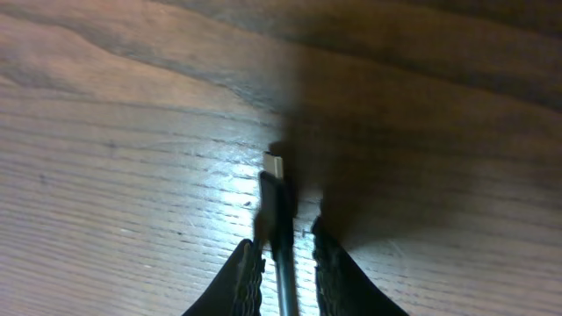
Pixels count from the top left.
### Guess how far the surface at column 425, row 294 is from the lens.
9.4 cm

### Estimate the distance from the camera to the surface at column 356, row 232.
9.1 cm

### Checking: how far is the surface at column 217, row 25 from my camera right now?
7.8 cm

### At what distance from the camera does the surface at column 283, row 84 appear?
8.0 cm

